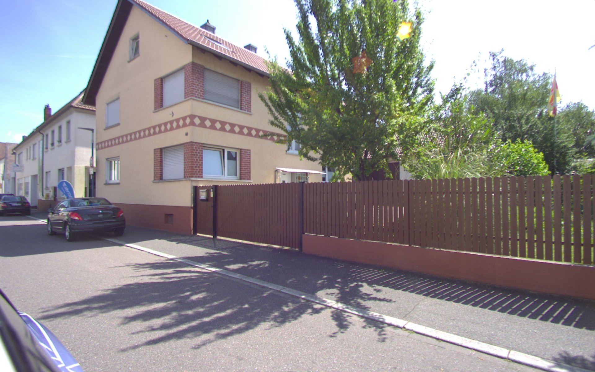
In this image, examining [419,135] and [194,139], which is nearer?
[419,135]

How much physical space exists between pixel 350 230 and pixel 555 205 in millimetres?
3404

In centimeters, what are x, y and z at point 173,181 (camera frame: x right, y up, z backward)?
(-446, 11, -1155)

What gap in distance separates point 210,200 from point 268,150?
454 cm

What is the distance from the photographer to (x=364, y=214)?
6.37 m

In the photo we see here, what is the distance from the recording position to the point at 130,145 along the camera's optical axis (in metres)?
14.2

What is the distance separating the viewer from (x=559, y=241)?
4.28m

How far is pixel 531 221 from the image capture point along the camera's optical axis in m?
4.50

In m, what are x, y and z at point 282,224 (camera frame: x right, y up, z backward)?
(-0.28, -1.00, -7.97)

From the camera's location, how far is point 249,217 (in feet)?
28.8

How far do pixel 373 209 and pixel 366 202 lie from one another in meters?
0.21

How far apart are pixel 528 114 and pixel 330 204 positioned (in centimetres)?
1861

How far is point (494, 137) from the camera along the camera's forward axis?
27.0ft

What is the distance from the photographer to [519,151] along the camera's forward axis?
15.4 metres

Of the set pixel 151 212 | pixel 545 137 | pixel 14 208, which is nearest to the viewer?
pixel 151 212

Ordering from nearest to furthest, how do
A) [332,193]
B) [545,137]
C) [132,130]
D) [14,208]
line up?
[332,193] < [132,130] < [545,137] < [14,208]

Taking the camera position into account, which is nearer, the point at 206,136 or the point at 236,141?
the point at 206,136

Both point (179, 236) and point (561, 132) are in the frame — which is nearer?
point (179, 236)

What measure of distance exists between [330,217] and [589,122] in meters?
26.4

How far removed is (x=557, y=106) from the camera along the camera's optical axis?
1814cm

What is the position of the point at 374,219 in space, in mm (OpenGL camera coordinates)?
(1637, -659, -6181)

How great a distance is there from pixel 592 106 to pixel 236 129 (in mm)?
26244

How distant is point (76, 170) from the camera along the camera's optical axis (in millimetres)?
20220
